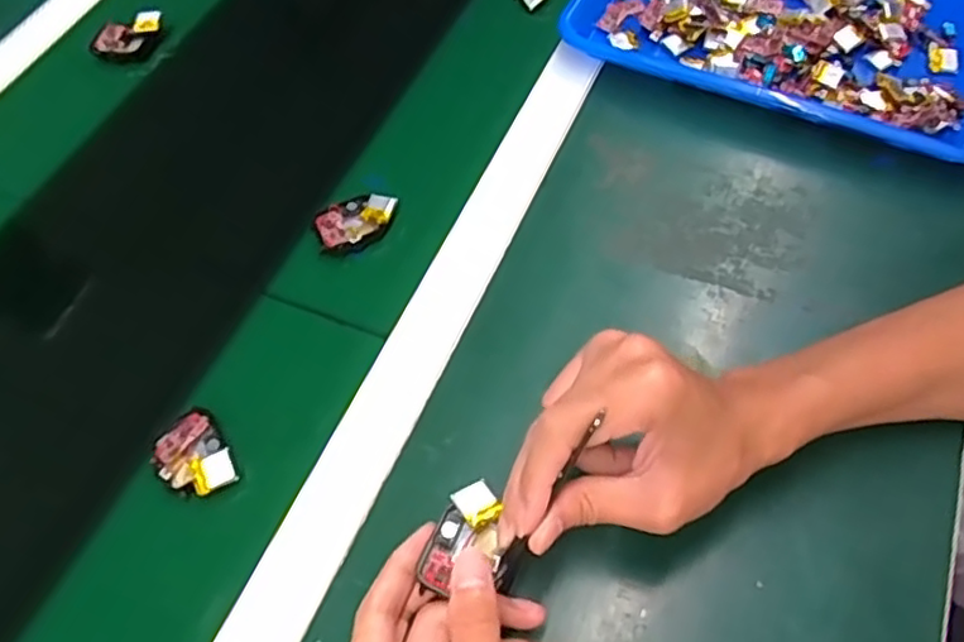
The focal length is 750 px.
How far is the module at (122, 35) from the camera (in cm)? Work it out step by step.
Opposite edges: (90, 51), (163, 25)
Actual size ≈ 6.4 cm
Size in the image = √((163 - 90)² + (51 - 25)²) = 77 px
Depth = focal length × actual size / size in the image = 750 × 6.4 / 77 = 62.3 cm
